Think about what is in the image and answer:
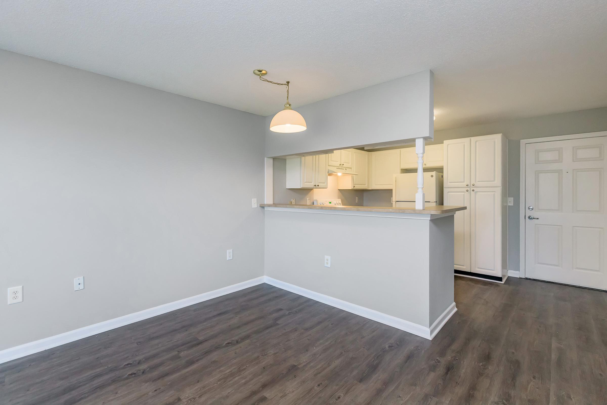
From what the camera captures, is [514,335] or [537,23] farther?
[514,335]

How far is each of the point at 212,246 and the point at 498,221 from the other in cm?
381

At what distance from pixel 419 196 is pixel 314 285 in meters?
1.63

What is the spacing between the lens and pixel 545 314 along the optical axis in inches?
118

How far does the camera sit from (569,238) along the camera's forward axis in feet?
12.8

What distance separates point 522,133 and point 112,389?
215 inches

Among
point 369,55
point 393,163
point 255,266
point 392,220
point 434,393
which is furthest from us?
point 393,163

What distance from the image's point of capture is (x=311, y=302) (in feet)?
11.0

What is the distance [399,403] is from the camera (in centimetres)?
175

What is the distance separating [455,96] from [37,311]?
14.6ft

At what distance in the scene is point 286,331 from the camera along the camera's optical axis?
2.65 meters

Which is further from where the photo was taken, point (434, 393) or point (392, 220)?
point (392, 220)

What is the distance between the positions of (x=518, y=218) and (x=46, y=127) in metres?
5.66

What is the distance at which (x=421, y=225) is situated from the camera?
8.43 feet

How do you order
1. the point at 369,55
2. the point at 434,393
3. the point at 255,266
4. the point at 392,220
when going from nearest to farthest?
the point at 434,393 < the point at 369,55 < the point at 392,220 < the point at 255,266

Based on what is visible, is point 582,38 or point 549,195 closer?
point 582,38

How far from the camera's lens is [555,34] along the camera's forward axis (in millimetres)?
1982

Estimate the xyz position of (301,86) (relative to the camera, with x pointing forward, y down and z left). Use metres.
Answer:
(2.95, -1.17, 0.02)

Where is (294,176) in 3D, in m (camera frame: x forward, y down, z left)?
(4.24, -0.38, 0.14)

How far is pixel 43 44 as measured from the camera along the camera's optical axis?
2.12 meters

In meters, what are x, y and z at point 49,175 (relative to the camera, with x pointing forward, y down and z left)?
(2.39, -0.22, 2.09)

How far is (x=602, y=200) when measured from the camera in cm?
366

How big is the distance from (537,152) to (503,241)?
4.40 ft
